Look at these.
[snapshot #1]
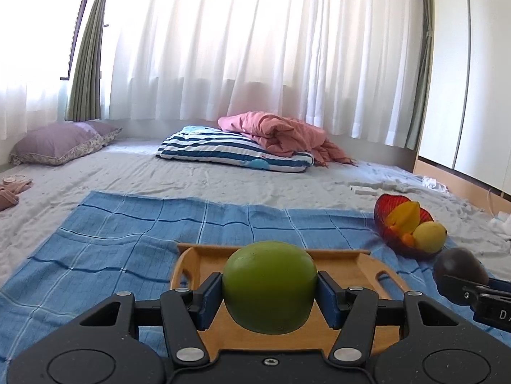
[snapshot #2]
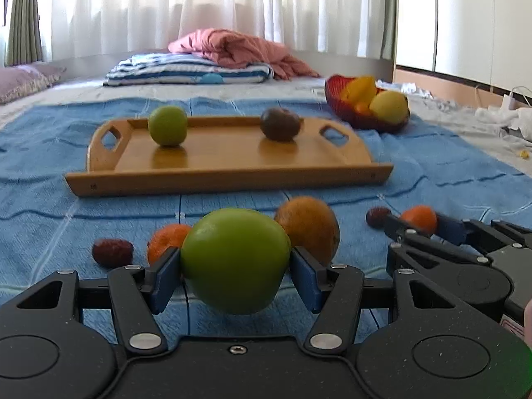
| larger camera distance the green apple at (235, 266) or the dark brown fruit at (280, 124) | The dark brown fruit. |
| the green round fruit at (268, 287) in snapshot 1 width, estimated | 48 mm. |
